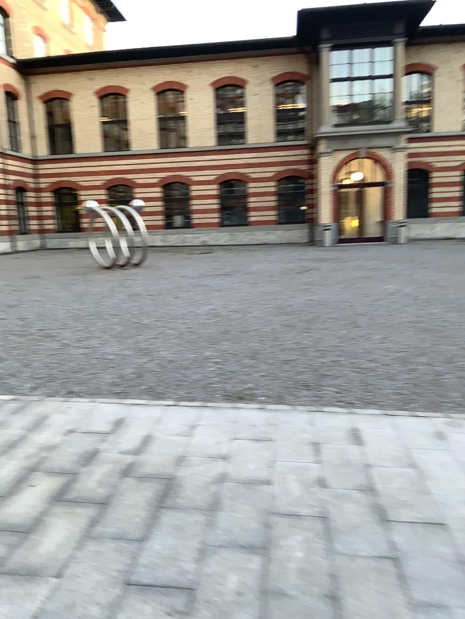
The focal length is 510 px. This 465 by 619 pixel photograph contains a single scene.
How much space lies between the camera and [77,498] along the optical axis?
9.38 ft

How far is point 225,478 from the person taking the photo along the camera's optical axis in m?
3.07

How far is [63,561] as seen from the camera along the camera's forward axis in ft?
7.69

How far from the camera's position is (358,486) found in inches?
117

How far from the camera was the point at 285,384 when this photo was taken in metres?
4.80

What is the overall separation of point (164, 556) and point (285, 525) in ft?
2.08

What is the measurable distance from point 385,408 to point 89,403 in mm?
2471

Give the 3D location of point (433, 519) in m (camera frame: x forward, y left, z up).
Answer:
(2.64, -1.04, -1.12)

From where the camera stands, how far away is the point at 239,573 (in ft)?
7.40

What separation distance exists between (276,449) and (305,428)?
17.9 inches

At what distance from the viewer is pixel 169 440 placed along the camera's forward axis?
3611 millimetres

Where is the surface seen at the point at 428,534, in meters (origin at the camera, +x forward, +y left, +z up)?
(2.52, -0.97, -1.14)

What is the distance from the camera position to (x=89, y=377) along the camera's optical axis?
16.3ft

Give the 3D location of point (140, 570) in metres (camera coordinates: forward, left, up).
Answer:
(2.27, 0.40, -1.19)

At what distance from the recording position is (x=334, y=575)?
223cm

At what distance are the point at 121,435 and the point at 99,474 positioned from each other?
1.86 ft
